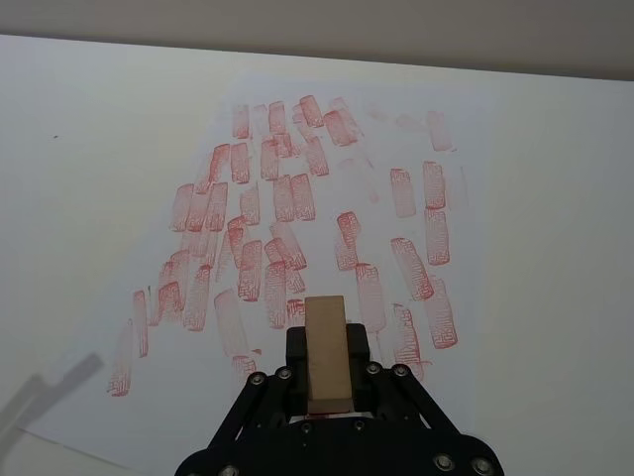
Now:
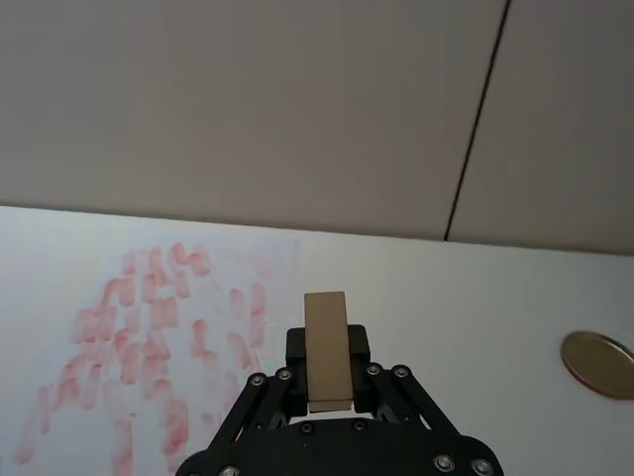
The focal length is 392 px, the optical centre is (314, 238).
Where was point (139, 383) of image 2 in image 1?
[263, 301]
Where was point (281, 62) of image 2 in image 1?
out of view
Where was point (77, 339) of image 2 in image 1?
[180, 227]
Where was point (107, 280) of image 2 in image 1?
[214, 146]
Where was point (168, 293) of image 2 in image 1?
[298, 169]
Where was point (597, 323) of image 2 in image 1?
out of view
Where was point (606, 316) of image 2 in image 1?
out of view
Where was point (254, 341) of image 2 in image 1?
[433, 255]
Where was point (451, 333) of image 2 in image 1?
out of view
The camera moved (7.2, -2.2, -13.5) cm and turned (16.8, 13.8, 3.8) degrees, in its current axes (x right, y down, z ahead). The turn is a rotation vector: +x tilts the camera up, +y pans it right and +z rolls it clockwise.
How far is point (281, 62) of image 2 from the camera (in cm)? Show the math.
Match in image 1: out of view, so can't triangulate
Estimated depth ≈ 38.3 cm
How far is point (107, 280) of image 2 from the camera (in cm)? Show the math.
Match in image 1: (214, 146)
Lens distortion: small
Corrected for the turn = (214, 146) rotated by (-16.8, -13.8, -3.8) degrees = (105, 271)
Parallax in y = 271 − 280 = -9 px, too small to triangulate
Estimated depth ≈ 40.8 cm
